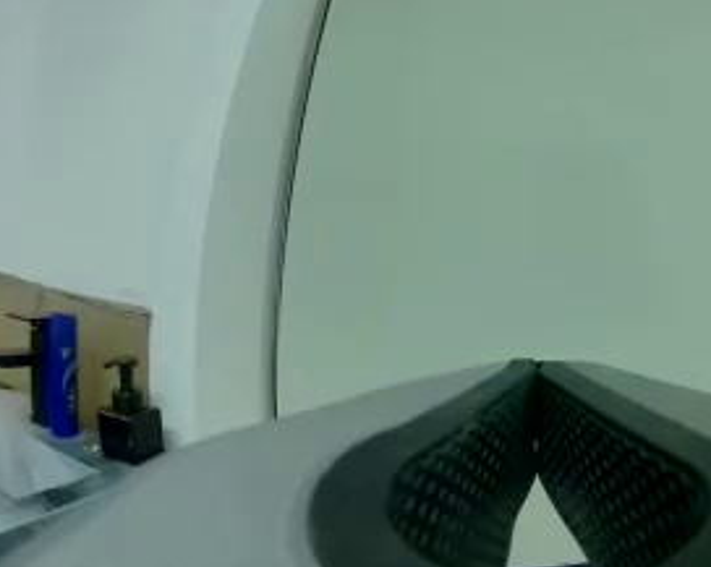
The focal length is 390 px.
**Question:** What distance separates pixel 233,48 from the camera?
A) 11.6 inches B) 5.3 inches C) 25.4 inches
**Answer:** C) 25.4 inches

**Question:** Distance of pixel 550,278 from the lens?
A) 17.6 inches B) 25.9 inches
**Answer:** B) 25.9 inches

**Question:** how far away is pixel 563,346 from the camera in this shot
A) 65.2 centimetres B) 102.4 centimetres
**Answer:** A) 65.2 centimetres

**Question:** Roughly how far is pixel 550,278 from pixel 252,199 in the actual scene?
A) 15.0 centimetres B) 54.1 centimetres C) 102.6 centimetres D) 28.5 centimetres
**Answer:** B) 54.1 centimetres

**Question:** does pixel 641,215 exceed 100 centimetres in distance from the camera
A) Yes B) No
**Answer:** B) No

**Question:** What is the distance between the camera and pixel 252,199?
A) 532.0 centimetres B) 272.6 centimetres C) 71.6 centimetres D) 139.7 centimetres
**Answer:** C) 71.6 centimetres

